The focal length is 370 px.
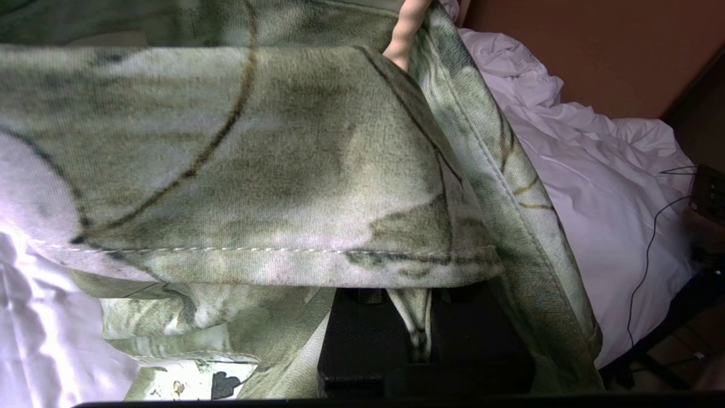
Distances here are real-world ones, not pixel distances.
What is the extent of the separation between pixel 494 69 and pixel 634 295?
35.11 inches

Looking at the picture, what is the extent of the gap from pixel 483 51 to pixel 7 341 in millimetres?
1491

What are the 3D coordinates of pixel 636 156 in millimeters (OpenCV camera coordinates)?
(888, -174, 1161)

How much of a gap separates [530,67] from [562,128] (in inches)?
11.41

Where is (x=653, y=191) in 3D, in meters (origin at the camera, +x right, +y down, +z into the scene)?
(0.799, -0.051, 0.985)

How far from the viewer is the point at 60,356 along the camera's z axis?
0.355 metres

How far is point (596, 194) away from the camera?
923mm

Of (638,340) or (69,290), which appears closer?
(69,290)

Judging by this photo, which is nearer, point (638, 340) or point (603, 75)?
point (638, 340)

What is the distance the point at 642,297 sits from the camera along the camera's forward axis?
839 mm

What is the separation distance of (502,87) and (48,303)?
4.447ft

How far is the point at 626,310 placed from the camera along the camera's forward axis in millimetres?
849

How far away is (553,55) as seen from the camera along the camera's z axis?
153.1 cm

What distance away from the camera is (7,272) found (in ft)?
1.321

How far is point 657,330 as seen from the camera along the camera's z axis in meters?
0.924

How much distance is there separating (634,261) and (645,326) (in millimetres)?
177

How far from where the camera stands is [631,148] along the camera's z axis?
1185 mm

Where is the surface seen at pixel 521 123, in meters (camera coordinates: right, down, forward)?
(0.503, -0.273, 1.141)

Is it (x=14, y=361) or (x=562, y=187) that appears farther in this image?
(x=562, y=187)

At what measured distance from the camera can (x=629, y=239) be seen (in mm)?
846

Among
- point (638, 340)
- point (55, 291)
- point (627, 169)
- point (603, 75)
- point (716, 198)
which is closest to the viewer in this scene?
point (55, 291)

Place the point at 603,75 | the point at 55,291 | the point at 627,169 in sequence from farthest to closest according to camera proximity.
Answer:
the point at 603,75 > the point at 627,169 > the point at 55,291

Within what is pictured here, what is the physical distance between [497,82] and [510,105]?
0.129 metres
